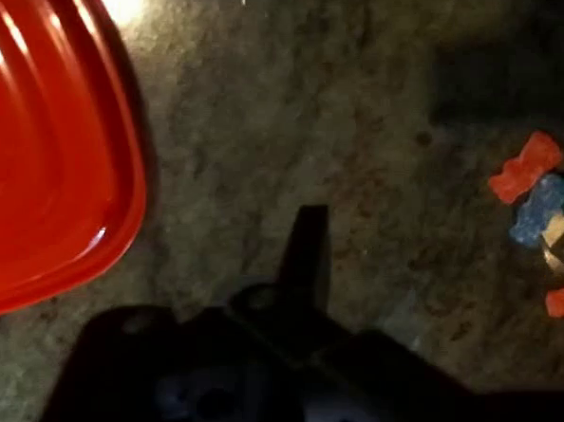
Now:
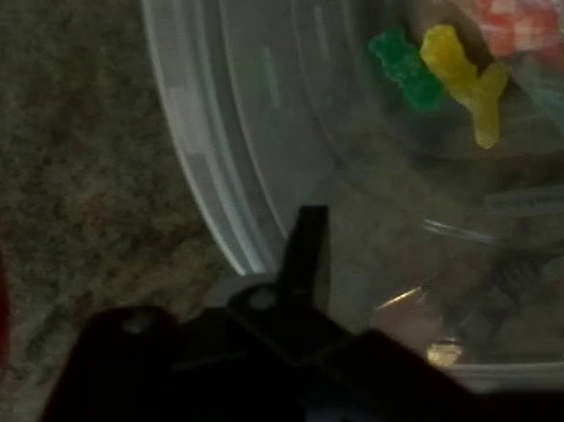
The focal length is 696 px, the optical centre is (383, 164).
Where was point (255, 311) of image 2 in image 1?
on the gripper
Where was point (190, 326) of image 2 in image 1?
on the gripper
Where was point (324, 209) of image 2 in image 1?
on the gripper
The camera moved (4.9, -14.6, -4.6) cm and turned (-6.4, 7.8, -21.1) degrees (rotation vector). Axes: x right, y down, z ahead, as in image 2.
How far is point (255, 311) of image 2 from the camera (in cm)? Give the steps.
Same point in image 1: it moves with the camera, so can't triangulate
Estimated depth ≈ 11.2 cm
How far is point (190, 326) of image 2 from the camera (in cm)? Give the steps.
Same point in image 1: it moves with the camera, so can't triangulate
Estimated depth ≈ 11.7 cm
